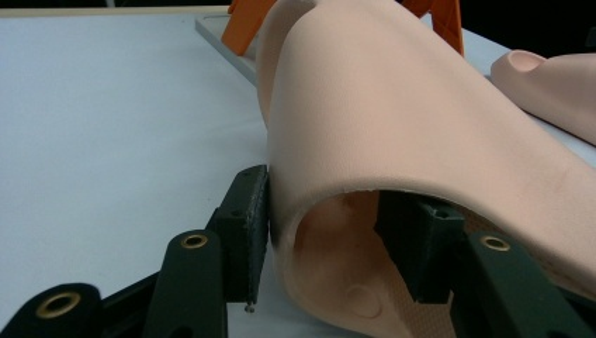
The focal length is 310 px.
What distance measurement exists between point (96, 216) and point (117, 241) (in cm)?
2.1

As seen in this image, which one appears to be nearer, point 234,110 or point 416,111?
point 416,111

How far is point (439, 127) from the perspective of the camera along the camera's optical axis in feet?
0.289

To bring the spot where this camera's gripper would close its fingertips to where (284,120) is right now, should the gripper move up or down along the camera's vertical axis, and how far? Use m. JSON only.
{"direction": "up", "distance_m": 0.023}

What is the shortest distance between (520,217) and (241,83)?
0.244 metres

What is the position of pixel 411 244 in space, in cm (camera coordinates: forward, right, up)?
(7.8, 2.9, -1.9)

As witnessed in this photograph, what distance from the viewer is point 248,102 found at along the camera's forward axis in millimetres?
258

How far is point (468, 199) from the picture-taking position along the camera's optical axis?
7.6 centimetres

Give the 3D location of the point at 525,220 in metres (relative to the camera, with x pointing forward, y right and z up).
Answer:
(0.080, 0.061, -0.014)

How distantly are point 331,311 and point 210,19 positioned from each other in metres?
0.355

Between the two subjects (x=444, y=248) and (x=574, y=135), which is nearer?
(x=444, y=248)

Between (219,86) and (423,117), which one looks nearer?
(423,117)

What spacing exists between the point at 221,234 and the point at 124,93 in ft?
0.707

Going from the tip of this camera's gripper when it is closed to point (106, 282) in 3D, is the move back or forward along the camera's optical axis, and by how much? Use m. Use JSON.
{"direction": "forward", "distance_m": 0.019}

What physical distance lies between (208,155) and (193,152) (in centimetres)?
1.0

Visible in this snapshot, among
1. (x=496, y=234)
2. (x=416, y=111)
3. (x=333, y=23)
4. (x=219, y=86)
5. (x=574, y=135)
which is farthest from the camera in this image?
(x=574, y=135)

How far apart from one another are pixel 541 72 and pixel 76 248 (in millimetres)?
428

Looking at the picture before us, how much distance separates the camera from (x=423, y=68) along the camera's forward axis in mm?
107

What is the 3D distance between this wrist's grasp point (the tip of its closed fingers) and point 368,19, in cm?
7.8

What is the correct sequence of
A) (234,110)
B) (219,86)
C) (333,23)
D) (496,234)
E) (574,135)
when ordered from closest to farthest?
(496,234) → (333,23) → (234,110) → (219,86) → (574,135)

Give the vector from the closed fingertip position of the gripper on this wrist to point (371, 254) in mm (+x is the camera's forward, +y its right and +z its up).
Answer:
(5, 18, -26)

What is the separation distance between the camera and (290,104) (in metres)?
0.102

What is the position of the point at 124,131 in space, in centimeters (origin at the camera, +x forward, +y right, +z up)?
(20.5, -11.7, 2.5)

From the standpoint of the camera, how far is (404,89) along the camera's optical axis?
9.5 centimetres

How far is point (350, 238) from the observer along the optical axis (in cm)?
12.3

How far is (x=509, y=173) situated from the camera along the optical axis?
0.285 feet

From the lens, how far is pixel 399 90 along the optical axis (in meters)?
0.095
